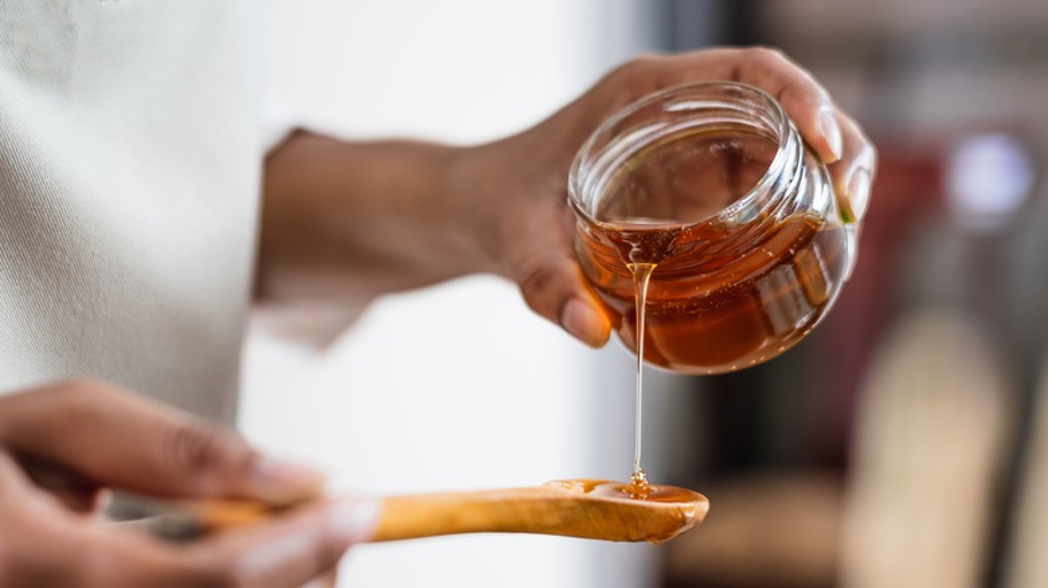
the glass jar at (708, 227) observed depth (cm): 44.2
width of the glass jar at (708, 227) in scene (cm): 7.1
